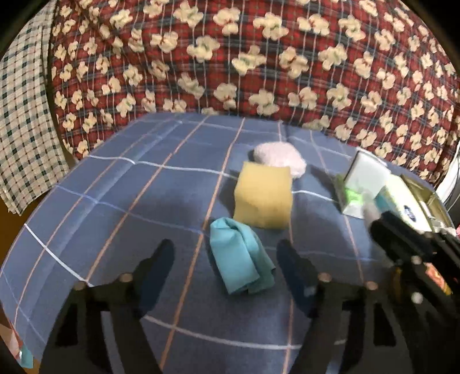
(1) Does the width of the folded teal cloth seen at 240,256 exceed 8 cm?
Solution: nope
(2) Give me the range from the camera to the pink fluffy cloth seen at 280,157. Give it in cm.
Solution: 23 cm
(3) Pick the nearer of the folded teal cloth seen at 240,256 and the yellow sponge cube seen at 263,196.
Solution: the folded teal cloth
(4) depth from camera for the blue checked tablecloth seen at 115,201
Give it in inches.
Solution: 7 in
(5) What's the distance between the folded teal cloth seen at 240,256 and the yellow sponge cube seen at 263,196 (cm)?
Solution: 6 cm
